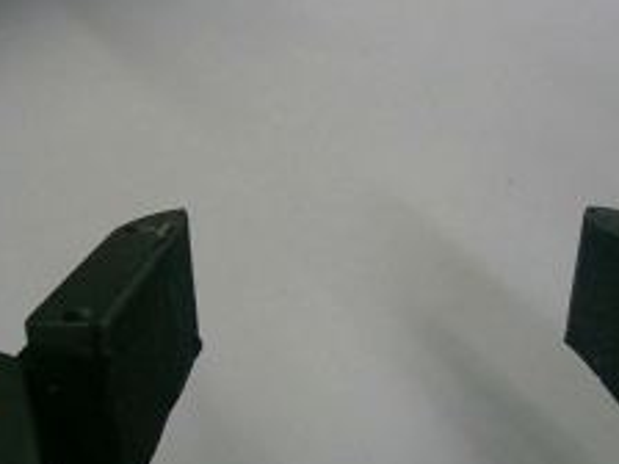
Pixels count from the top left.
Question: Which is nearer to us in this shot, the surface at (479, 343) or the surface at (388, 48)?
Answer: the surface at (479, 343)

Question: So how far is the surface at (81, 42) from the surface at (388, 48) (centimetres)?
Answer: around 15.7 centimetres

Question: Need depth of the surface at (567, 216) from the camera. Report lengths in centimetres.
Answer: around 16.6 centimetres

Question: I'm trying to figure out if the surface at (81, 462) or the surface at (81, 42) is closer to the camera. Which?
Answer: the surface at (81, 462)

Question: Work out which of the surface at (29, 255) and the surface at (402, 316) is closer to the camera.
Answer: the surface at (402, 316)

